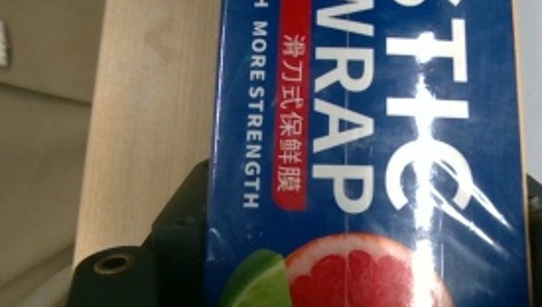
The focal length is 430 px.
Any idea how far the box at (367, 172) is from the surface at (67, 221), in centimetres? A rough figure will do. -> 16 cm
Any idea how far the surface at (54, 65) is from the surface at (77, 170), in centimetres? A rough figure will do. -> 4 cm
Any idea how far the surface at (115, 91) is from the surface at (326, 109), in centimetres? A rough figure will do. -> 14 cm
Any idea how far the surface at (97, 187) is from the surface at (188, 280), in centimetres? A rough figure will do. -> 12 cm
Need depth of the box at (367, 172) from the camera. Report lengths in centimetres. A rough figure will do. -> 7 cm
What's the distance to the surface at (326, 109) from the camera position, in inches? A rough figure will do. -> 3 in
